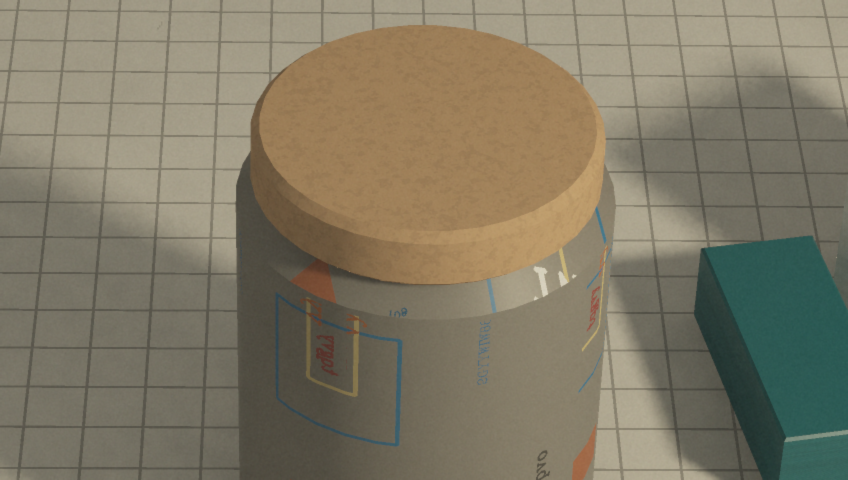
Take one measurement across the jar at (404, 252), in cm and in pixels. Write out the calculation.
True span ≈ 8.3 cm
Endpoints: (236, 252), (611, 252)
Span in pixels = 611 − 236 = 375 px
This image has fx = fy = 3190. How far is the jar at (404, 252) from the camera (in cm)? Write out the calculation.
Depth = focal length × true span / span in pixels = 3190 × 8.3 / 375 = 70.6 cm
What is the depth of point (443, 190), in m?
0.680
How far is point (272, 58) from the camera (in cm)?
91.5
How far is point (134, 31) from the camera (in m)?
0.923
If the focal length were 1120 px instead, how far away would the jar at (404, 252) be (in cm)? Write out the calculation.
Depth = focal length × true span / span in pixels = 1120 × 8.3 / 375 = 24.8 cm
